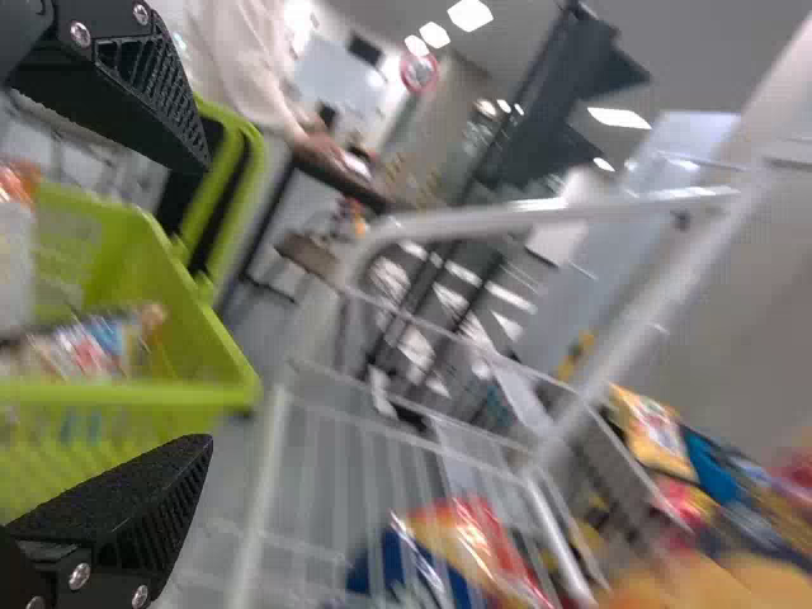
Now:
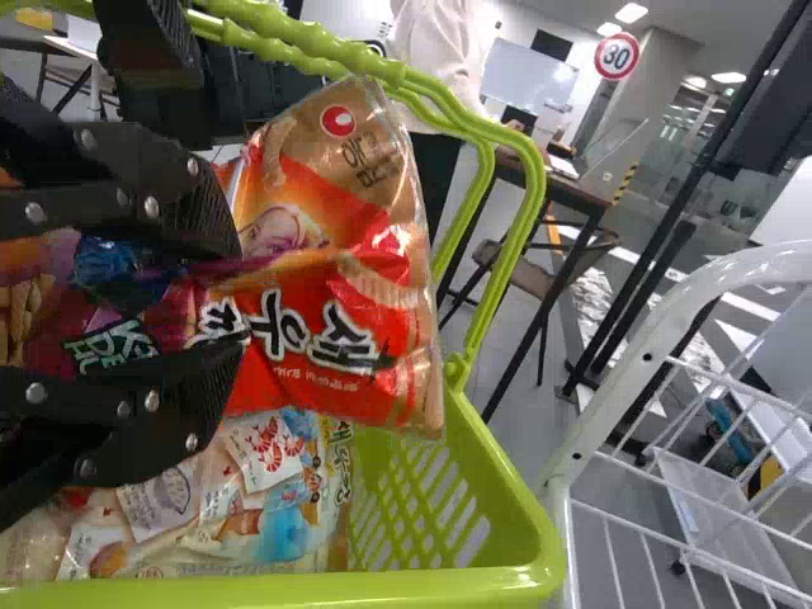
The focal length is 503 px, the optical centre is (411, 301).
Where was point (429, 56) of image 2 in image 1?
[232, 40]
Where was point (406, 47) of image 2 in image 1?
[211, 28]
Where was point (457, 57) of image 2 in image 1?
[260, 47]
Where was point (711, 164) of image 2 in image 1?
[478, 174]
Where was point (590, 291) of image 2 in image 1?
[390, 285]
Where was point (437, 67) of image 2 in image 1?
[238, 52]
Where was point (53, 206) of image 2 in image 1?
out of view
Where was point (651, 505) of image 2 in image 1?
[428, 468]
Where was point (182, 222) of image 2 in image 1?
out of view
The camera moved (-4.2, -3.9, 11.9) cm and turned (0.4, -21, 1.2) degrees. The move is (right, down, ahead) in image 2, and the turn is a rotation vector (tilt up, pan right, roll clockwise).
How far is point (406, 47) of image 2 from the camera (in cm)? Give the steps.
In image 1: (211, 28)
Lens distortion: small
With the camera's turn undone = (211, 28) rotated by (-0.4, 21, -1.2) degrees = (400, 54)
Shift in y = 54 - 47 = 7 px, too small to triangulate
Estimated depth: about 135.8 cm
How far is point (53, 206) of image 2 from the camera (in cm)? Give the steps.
In image 1: out of view, so can't triangulate
Estimated depth: about 9.8 cm
